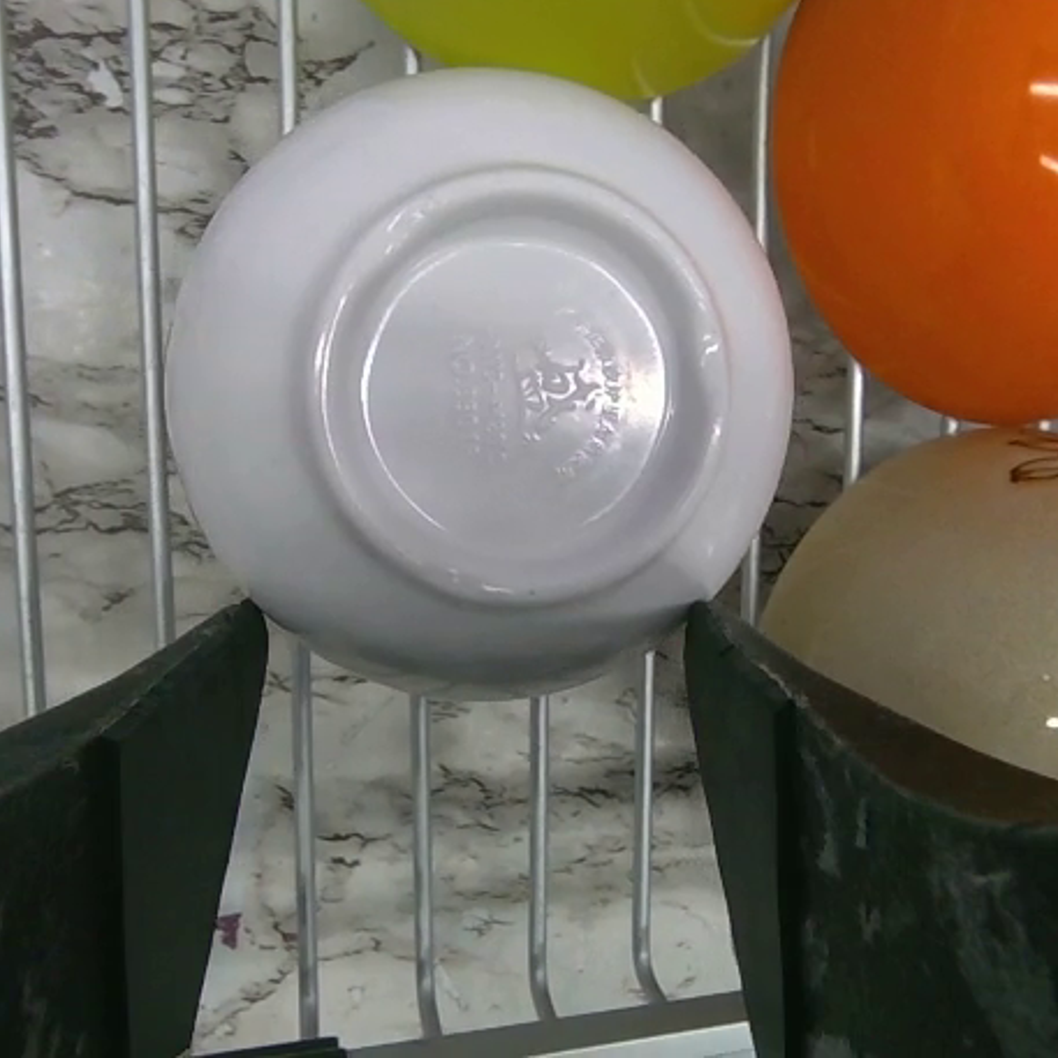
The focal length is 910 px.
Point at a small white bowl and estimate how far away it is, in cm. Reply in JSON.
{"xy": [480, 357], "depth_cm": 12.2}
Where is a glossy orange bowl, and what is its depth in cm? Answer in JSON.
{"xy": [1010, 137], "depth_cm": 14.5}
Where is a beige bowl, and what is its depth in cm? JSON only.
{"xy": [1036, 593], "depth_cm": 15.0}
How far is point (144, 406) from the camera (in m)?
0.204
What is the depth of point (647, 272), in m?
0.125
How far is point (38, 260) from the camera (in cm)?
19.6
